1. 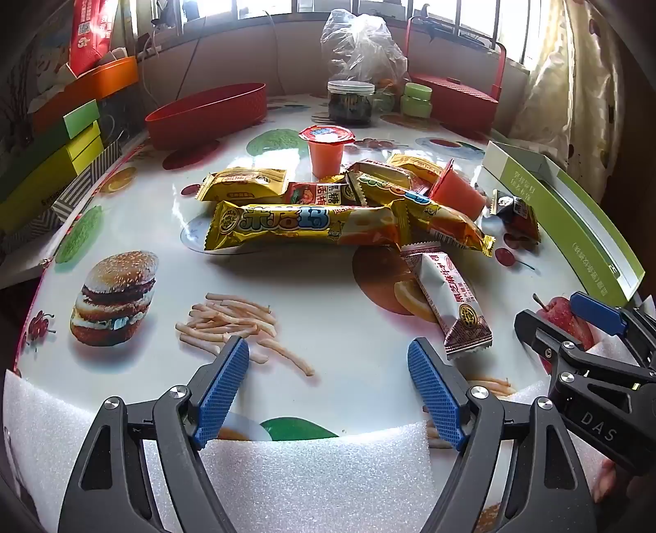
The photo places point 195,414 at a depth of 6.4 centimetres.
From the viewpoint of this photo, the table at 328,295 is 14.2 centimetres away.
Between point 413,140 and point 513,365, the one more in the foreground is point 513,365.
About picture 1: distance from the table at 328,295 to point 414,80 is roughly 48.1 centimetres
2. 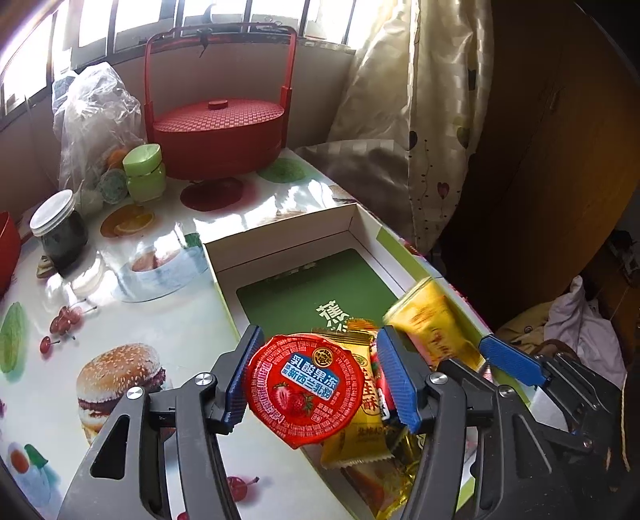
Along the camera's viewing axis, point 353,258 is 23.0 centimetres out.
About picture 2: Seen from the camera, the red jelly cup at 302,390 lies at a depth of 8.7 centimetres.
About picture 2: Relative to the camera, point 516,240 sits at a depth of 62.5 centimetres.
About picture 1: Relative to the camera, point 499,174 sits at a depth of 23.3 centimetres.
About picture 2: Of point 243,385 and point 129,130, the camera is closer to point 243,385.
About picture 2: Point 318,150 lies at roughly 55.4 centimetres from the camera.
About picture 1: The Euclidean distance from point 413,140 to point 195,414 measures 35.5 centimetres.
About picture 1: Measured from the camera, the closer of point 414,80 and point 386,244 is point 386,244.
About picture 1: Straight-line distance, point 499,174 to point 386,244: 21.2 centimetres.
